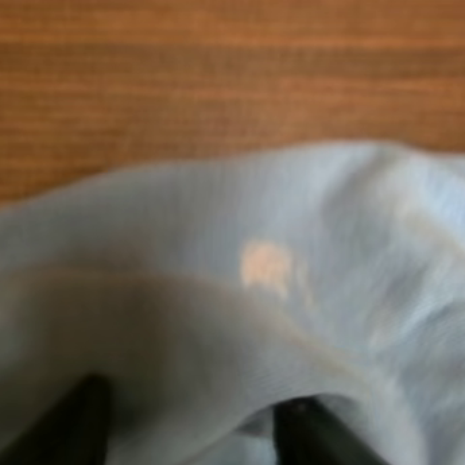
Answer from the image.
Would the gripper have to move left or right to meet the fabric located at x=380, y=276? right
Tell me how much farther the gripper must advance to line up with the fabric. 3.2 cm
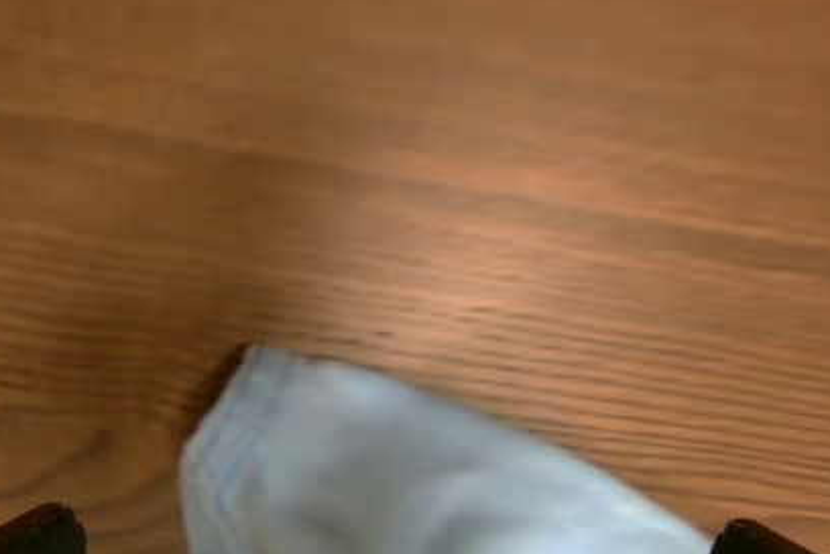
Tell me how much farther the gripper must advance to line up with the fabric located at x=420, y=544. 8.8 cm
